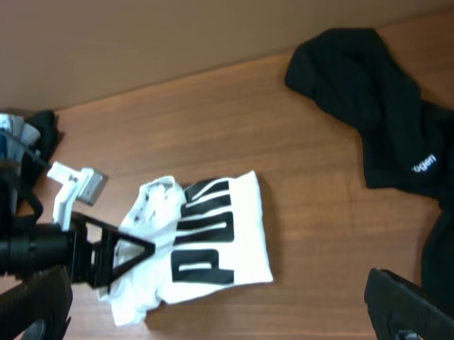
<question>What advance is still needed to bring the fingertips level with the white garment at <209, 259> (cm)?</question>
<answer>25</answer>
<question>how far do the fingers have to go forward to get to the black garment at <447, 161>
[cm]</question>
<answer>27</answer>
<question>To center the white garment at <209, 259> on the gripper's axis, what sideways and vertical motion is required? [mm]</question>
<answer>left by 21, down by 208</answer>
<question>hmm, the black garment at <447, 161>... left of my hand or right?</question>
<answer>right</answer>
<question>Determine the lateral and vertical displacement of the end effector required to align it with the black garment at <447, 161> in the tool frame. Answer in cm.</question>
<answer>right by 27, down by 7</answer>
